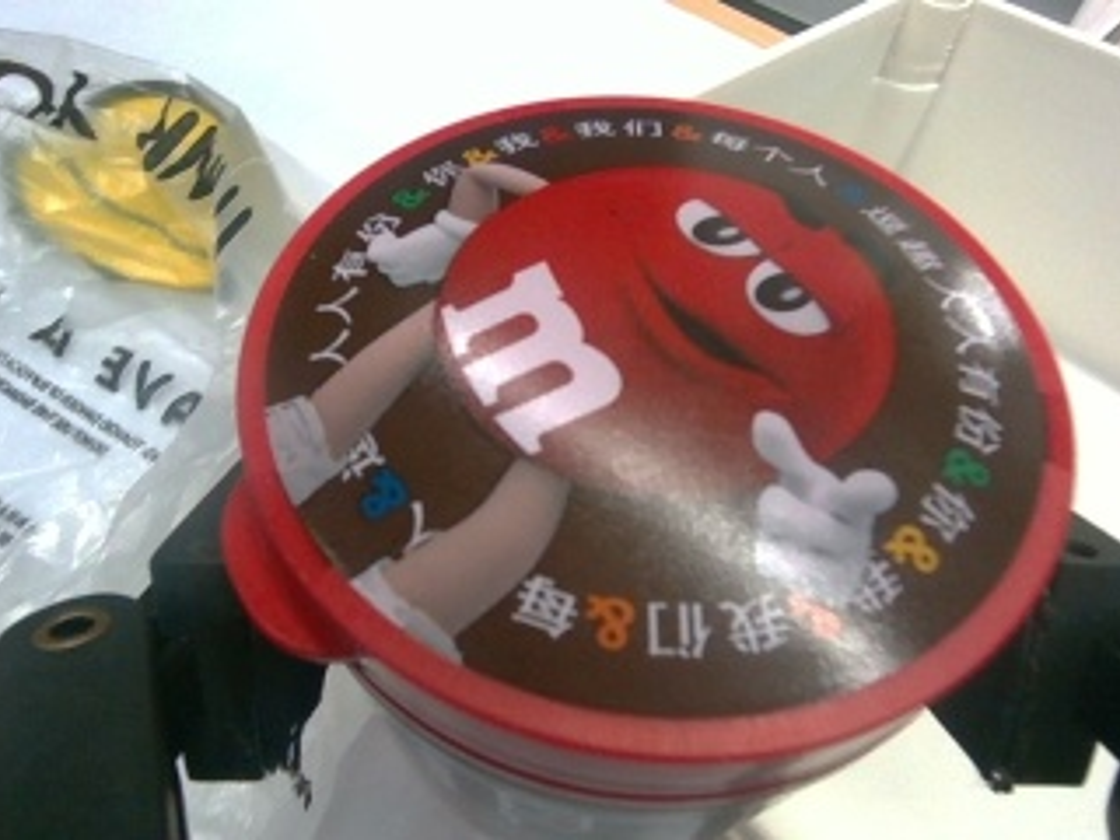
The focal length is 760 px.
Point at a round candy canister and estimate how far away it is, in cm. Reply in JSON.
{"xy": [652, 505], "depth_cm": 6.1}
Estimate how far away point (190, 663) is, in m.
0.07
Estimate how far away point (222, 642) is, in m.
0.07
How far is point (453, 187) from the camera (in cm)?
8.1
